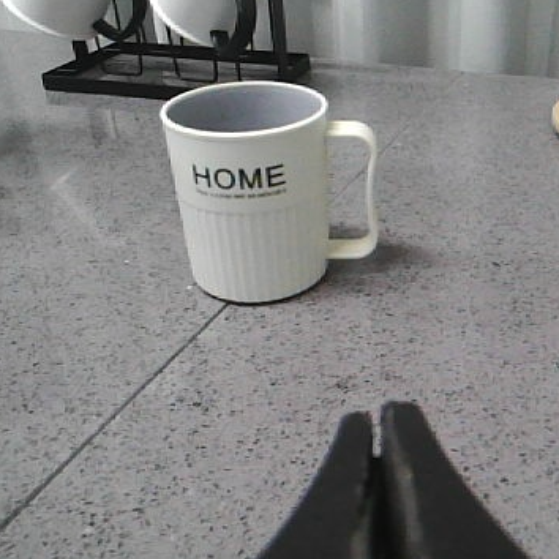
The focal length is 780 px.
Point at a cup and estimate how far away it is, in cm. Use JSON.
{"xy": [243, 141], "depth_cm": 35.5}
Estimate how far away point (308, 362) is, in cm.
36.4
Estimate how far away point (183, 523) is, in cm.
28.4
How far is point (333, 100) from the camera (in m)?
0.696
